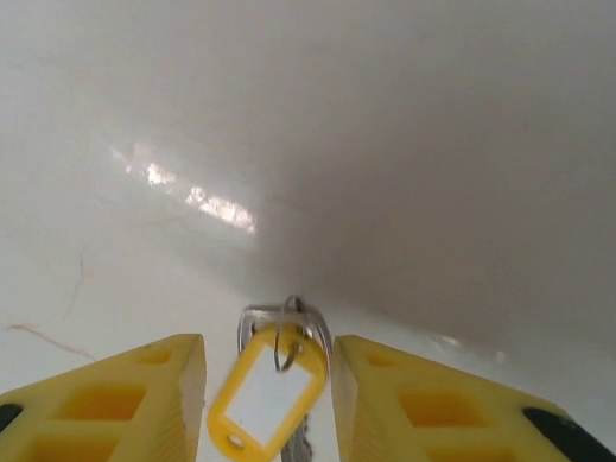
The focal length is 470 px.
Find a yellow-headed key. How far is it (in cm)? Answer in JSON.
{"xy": [260, 404], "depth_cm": 12.2}
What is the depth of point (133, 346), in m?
0.14
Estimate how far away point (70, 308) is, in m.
0.14
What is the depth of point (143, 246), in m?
0.13
